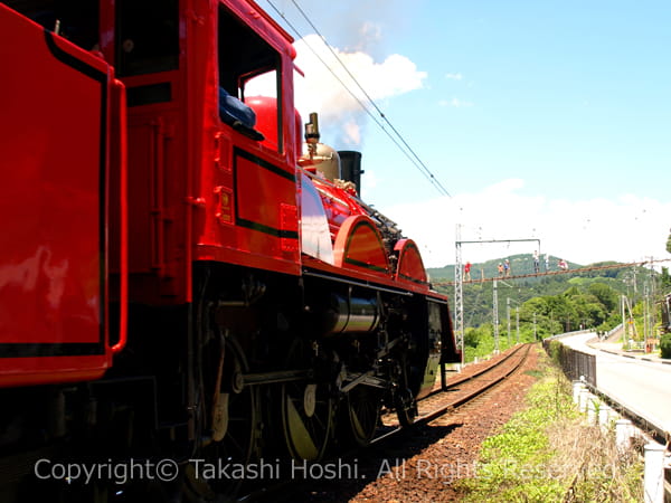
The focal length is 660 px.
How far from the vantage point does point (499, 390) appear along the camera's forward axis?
17891 millimetres

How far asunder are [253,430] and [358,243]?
3.04 meters

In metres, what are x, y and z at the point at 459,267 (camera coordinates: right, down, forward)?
(6.05, 0.79, 32.50)

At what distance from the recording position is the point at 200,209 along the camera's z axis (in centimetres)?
444

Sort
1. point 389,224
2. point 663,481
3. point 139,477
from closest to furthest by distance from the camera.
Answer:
point 139,477
point 663,481
point 389,224

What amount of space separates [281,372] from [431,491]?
206 cm

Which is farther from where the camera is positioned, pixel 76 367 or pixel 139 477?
pixel 139 477

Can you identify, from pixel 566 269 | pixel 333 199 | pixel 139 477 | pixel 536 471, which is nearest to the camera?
pixel 139 477

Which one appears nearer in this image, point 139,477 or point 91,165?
point 91,165

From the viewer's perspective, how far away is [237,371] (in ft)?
17.0

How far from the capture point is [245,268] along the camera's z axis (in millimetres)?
5016

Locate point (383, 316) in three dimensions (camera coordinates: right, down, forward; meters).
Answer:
(0.62, 0.86, 8.69)

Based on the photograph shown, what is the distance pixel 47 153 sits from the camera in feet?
10.1

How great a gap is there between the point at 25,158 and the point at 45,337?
80 cm

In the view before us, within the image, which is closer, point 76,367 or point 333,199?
point 76,367

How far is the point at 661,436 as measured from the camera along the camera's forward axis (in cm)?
848

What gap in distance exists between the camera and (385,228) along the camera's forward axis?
1065 centimetres

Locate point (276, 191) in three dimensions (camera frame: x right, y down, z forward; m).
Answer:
(-0.49, -0.50, 5.52)

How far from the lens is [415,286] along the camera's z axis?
10188 mm

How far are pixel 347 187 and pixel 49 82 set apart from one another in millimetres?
6825

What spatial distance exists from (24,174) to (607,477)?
573cm

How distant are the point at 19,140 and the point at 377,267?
6.27m

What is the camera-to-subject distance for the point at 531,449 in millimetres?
8383
